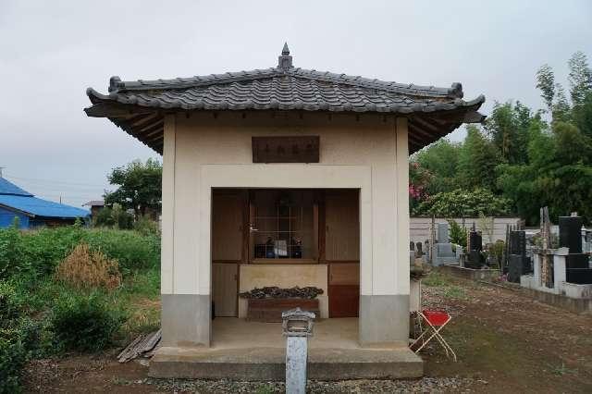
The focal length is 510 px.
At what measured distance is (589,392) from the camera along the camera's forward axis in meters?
6.41

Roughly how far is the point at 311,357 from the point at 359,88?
407cm

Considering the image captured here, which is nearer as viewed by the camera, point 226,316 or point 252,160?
point 252,160

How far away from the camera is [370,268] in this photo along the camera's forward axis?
711cm

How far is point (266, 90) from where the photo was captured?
757 centimetres

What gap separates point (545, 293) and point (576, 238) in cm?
181

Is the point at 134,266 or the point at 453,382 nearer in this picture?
the point at 453,382

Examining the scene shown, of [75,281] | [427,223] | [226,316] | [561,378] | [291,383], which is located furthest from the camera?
[427,223]

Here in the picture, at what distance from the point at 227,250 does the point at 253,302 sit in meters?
1.07

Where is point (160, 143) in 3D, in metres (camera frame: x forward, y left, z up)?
(9.16, 2.44, 0.96)

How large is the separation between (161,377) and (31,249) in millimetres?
8521

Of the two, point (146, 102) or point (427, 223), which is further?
point (427, 223)

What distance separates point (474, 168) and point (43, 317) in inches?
1141

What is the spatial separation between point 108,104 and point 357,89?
363 centimetres

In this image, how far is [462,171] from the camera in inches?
1453

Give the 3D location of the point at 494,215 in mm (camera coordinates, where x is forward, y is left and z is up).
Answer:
(28516, -11123, -1011)

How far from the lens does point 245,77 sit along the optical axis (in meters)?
8.26

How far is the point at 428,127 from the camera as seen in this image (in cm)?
776

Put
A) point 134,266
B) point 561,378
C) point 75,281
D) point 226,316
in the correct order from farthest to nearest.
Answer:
1. point 134,266
2. point 75,281
3. point 226,316
4. point 561,378

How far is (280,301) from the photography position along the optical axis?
8.97m

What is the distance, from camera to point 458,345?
8.55m

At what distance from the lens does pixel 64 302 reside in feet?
26.5

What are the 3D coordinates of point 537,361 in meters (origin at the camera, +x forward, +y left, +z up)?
(7.81, -3.71, -2.52)
